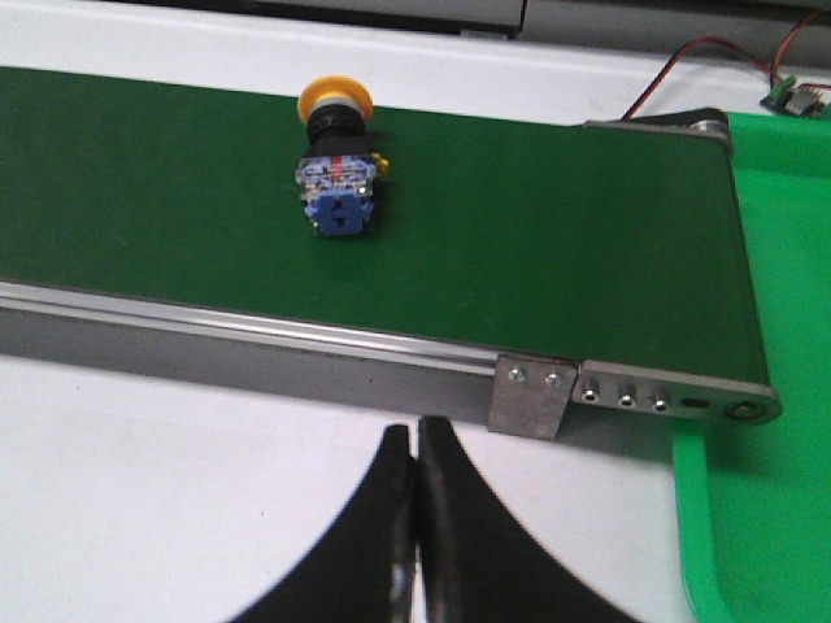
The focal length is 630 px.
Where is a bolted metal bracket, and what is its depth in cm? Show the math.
Location: (533, 397)
Edges: (493, 391), (567, 402)
Apparent span = sqrt((567 - 493)^2 + (402 - 391)^2) = 75 px
True span: about 3.4 cm
Depth = focal length * true span / apparent span = 630 * 3.4 / 75 = 28.6 cm
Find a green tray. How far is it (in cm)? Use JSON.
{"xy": [768, 521], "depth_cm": 29.0}
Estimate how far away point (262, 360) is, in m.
0.314
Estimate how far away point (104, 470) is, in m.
0.323
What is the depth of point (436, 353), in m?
0.279
